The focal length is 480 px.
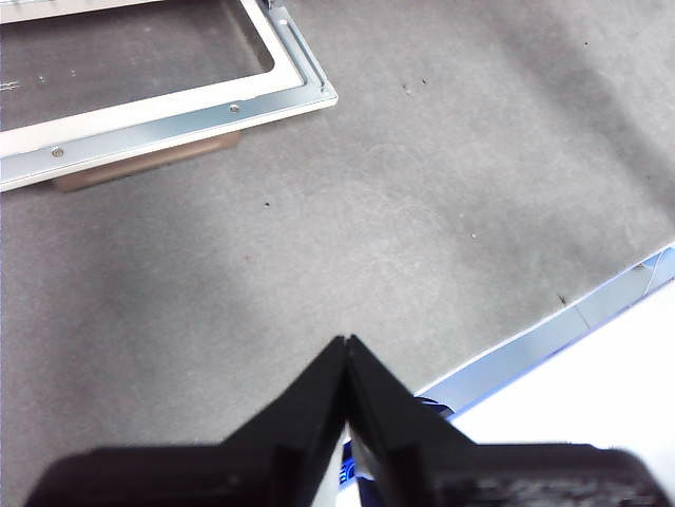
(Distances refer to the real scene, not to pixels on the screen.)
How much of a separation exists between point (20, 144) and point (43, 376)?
0.476 ft

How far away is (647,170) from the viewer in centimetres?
52.1

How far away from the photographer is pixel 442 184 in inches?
17.24

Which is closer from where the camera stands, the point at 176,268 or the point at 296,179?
the point at 176,268

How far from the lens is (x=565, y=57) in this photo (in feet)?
1.81

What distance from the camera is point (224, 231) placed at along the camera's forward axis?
1.193ft

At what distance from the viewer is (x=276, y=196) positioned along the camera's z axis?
0.39 meters

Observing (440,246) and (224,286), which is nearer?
(224,286)

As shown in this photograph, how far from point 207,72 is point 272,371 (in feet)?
0.85

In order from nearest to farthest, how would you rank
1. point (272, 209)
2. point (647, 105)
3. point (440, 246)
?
1. point (272, 209)
2. point (440, 246)
3. point (647, 105)

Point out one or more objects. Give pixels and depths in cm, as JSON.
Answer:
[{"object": "table", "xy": [400, 210], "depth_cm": 41.5}]

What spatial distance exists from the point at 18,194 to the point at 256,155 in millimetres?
170

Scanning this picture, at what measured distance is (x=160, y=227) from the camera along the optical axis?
1.151ft

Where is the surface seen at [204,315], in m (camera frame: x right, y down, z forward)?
(-0.099, 0.043, 0.337)

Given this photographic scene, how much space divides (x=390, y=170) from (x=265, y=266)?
0.15 meters

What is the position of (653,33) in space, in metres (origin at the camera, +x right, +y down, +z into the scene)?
(0.399, -0.286, 0.620)

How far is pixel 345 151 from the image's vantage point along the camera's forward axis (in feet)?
1.38

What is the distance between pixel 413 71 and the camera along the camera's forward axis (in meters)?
0.48
